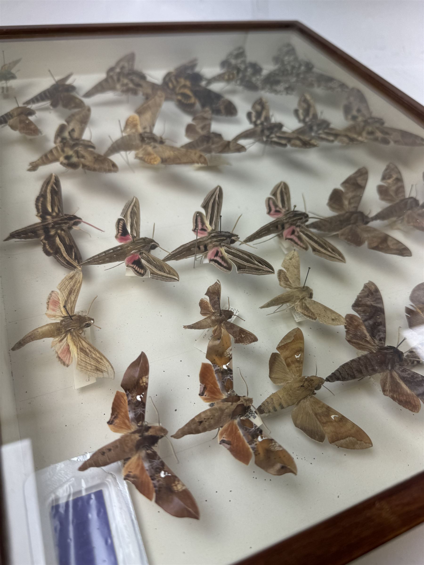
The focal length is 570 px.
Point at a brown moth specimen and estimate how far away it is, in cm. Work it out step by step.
Location: (142, 446)
Endpoints: (124, 374), (172, 515)
Span in pixels = √((172 - 124)² + (515 - 374)²) = 149 px
Actual span ≈ 7.0 cm
Depth = focal length · actual span / span in pixels = 570 · 7.0 / 149 = 26.8 cm
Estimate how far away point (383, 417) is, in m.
0.306
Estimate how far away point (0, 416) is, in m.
0.281
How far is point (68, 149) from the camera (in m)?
0.403
